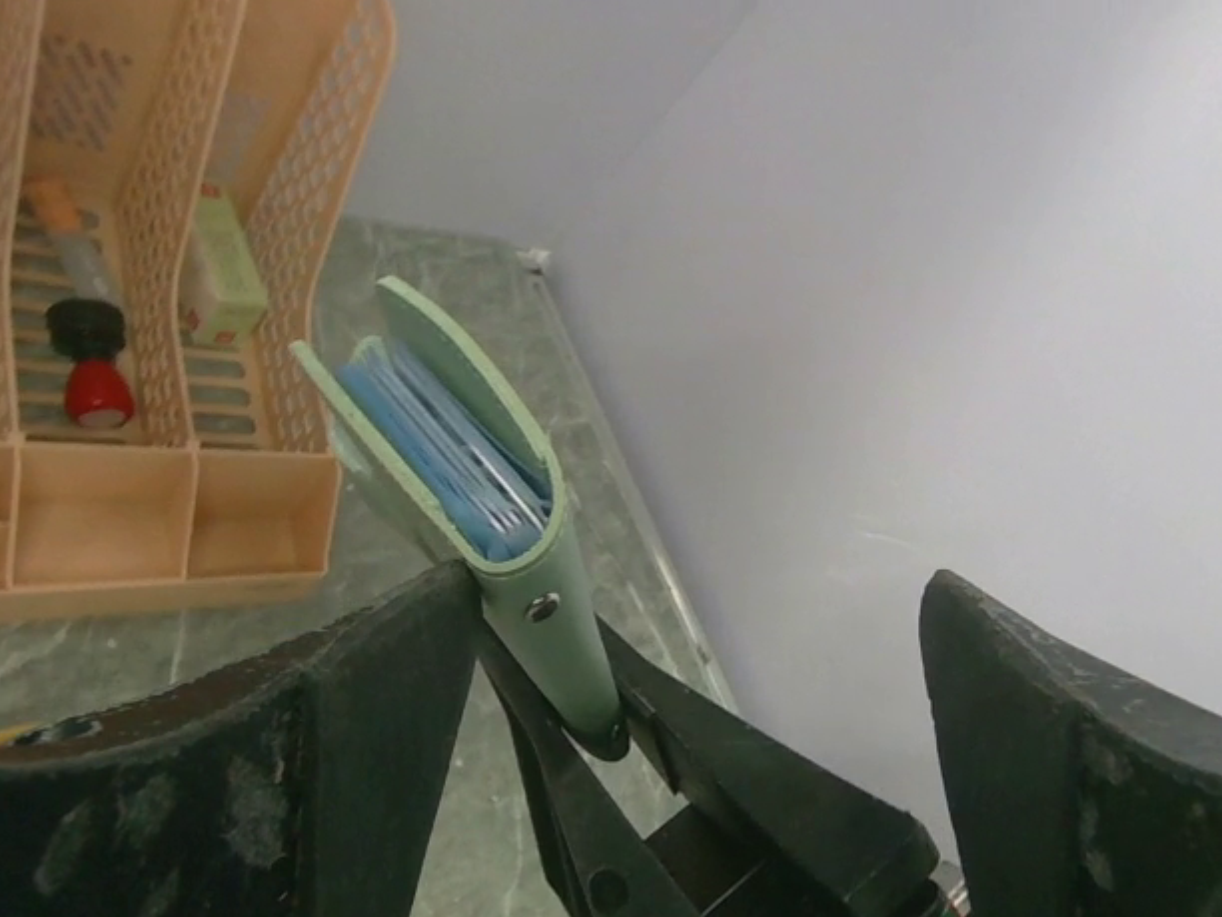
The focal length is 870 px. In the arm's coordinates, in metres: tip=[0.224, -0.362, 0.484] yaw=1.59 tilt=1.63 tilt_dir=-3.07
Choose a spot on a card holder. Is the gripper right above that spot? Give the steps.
Card holder: at (396, 446)
Where the gripper would land: (561, 679)
Gap right in the image ~ -0.051 m
Gap up in the image ~ 0.015 m
Image right, in the arm's axes = (cos(yaw), sin(yaw)) = (cos(1.59), sin(1.59)) = (-0.019, 1.000)
Image up, in the arm's axes = (-sin(yaw), cos(yaw)) = (-1.000, -0.019)
Move = gap right * image right + gap up * image up = -0.051 * (-0.019, 1.000) + 0.015 * (-1.000, -0.019) = (-0.014, -0.051) m
New position = tip + move = (0.224, -0.362) + (-0.014, -0.051) = (0.210, -0.413) m
Length of the move = sqrt((-0.014)**2 + (-0.051)**2) = 0.053 m
Lined up (within 0.02 m)? 0.053 >= 0.02, so no
